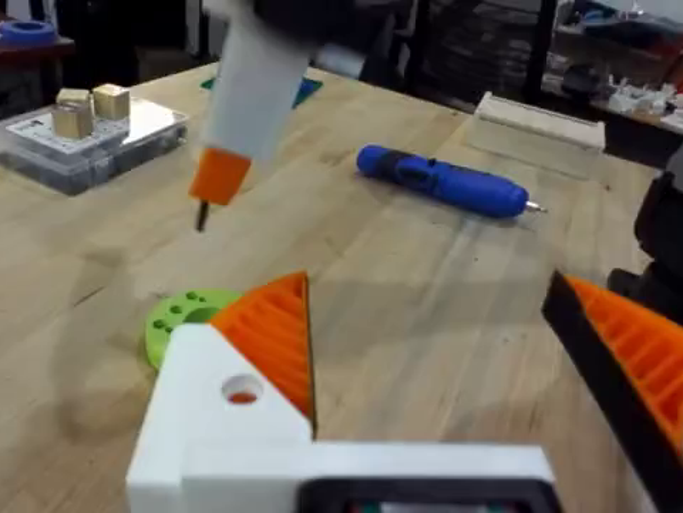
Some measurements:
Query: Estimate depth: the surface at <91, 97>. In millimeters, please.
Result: 542
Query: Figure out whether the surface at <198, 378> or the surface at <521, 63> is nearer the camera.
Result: surface at <198, 378>
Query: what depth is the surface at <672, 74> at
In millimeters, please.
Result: 2021
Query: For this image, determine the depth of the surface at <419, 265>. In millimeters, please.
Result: 504
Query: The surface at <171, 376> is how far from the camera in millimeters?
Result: 107
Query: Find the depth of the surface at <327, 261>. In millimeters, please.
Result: 485
